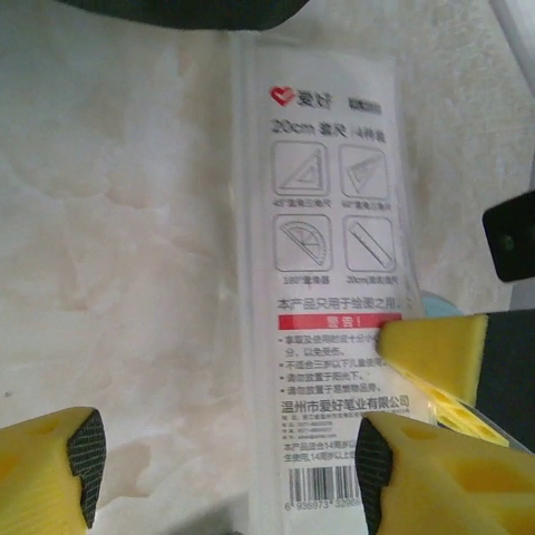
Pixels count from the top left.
The Euclidean distance from the gripper fingertips to the white ruler-set packet near [327, 273] is 10 centimeters.
